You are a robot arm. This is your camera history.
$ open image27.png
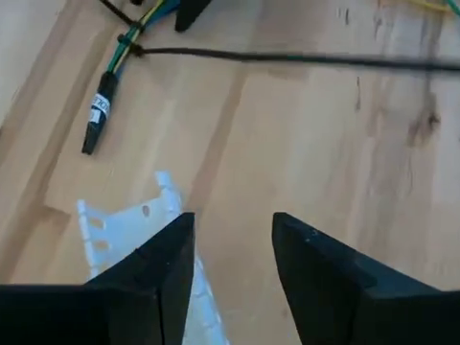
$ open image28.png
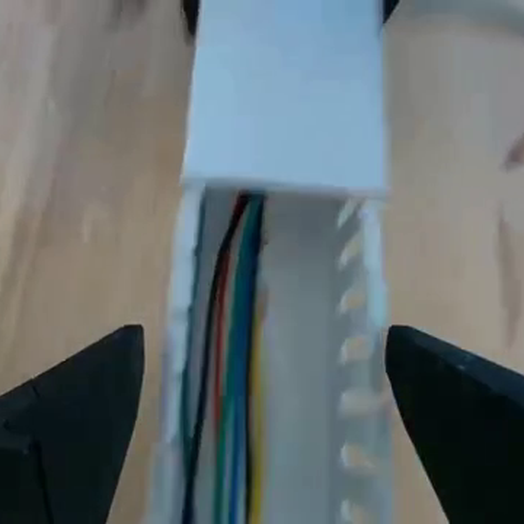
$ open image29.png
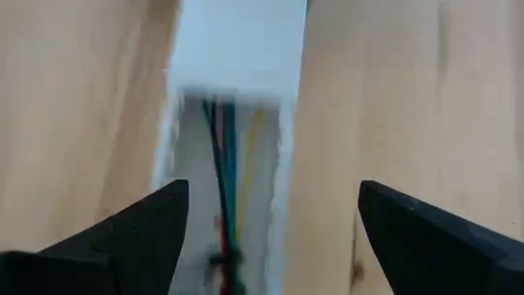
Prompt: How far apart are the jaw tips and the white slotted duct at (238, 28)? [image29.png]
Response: 6.9 cm

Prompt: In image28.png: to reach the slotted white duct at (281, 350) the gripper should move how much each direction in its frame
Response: 1.4 cm right / 2.5 cm down / 4.3 cm forward

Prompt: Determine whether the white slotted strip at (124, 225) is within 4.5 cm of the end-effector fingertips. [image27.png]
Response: Nope

